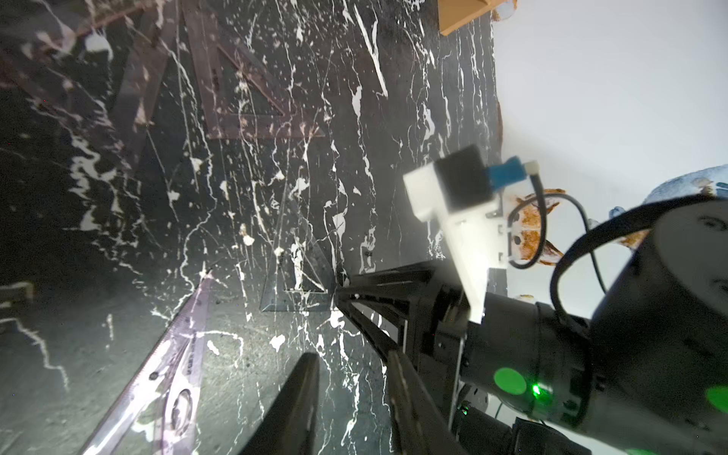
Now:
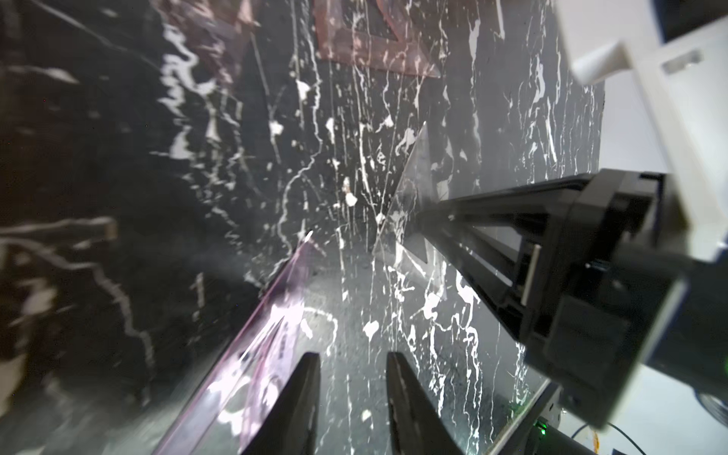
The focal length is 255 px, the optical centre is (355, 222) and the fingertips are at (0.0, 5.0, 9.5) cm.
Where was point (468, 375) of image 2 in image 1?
[384, 372]
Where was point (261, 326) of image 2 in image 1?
[169, 349]
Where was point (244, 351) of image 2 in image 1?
[154, 372]
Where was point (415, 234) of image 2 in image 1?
[314, 259]
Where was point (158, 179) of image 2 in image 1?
[69, 247]
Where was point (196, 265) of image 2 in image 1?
[106, 308]
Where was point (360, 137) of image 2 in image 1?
[252, 191]
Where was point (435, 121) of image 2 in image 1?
[325, 168]
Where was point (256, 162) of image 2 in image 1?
[156, 223]
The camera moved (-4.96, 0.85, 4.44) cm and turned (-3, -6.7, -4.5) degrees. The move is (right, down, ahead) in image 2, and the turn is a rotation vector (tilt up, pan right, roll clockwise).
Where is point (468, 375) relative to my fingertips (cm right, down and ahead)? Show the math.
Match in image 1: (384, 372)
Lens distortion: small
Without the rotation = (384, 372) rotated by (3, 6.7, 4.5) degrees = (402, 360)
Parallax in x = 402 - 468 = -66 px
Pixels from centre = 402 - 355 = 47 px
Depth = (focal length * move right - pixels from centre * move ahead) / parallax = (255 * (-4.96) - 47 * 4.44) / (-66) = (-1264.8 - 208.68) / (-66) = -1473.48 / (-66) = 22.3 cm
Right of the camera ≈ 10.0 cm
Down from the camera ≈ 12.6 cm
Offset = (right, down, depth) - fingertips = (10.0, 12.6, 22.3) - (0.0, 5.0, 9.5) = (10.0, 7.6, 12.8) cm
Between the fingers? no
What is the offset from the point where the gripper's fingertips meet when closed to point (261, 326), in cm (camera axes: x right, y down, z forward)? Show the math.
Match in image 1: (169, 349)
Lens distortion: small
Without the rotation = (169, 349) rotated by (3, 6.7, 4.5) degrees = (207, 312)
Parallax in x = 207 - 261 = -54 px
Pixels from centre = 207 - 355 = -148 px
Depth = (focal length * move right - pixels from centre * move ahead) / parallax = (255 * (-4.96) - (-148) * 4.44) / (-54) = (-1264.8 - (-657.12)) / (-54) = -607.68 / (-54) = 11.3 cm
Right of the camera ≈ -4.1 cm
Down from the camera ≈ 4.3 cm
Offset = (right, down, depth) - fingertips = (-4.1, 4.3, 11.3) - (0.0, 5.0, 9.5) = (-4.1, -0.7, 1.8) cm
Between the fingers? no
